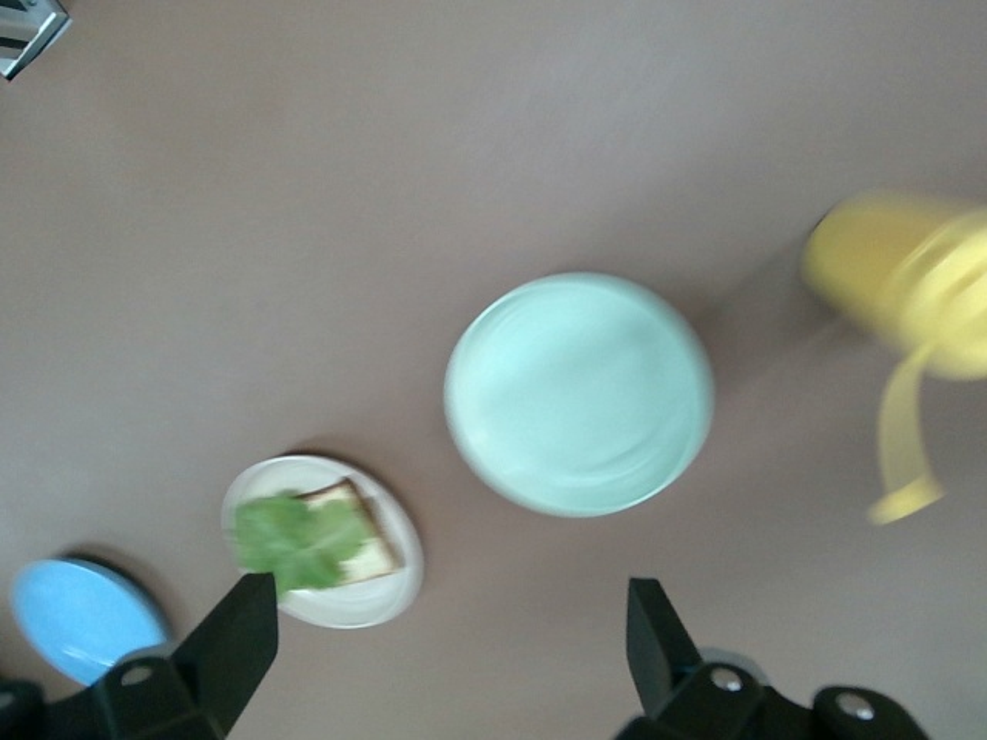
- axial distance tip to the mint-green plate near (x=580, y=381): 31 cm
- side offset from the fingertips to the mint-green plate: 8 cm to the right
